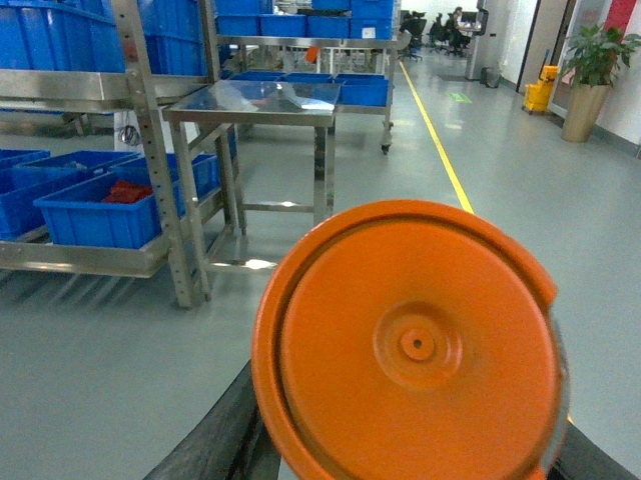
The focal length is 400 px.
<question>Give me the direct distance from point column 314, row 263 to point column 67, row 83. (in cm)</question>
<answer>roughly 126 cm</answer>
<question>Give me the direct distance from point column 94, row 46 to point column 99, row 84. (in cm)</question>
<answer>roughly 19 cm</answer>
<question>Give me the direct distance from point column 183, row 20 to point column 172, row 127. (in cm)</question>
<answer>roughly 59 cm</answer>
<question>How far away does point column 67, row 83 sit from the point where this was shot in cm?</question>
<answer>It's about 104 cm away.</answer>
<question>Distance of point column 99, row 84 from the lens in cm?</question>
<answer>Looks like 104 cm.</answer>
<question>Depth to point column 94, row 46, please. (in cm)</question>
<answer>About 114 cm.</answer>
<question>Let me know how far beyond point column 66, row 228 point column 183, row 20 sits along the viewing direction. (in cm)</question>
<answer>Depth difference is 23 cm.</answer>
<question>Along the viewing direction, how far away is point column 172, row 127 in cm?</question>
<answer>Its depth is about 128 cm.</answer>
